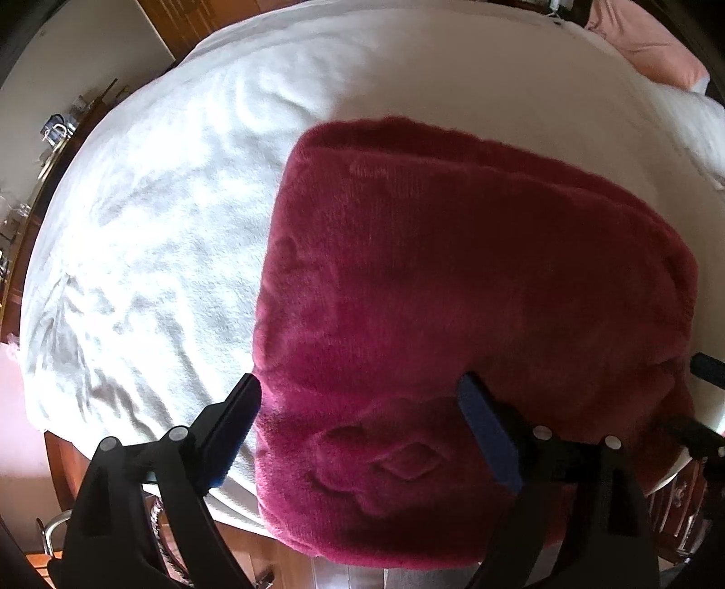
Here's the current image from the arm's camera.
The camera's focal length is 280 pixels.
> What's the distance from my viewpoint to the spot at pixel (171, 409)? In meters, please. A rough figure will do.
About 0.23m from the camera.
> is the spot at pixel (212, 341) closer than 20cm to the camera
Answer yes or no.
No.
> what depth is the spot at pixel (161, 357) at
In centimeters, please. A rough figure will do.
25cm from the camera.
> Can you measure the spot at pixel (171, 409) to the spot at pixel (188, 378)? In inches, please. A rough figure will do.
Roughly 2in in a straight line.
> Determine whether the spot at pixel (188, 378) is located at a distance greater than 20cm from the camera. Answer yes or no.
Yes.
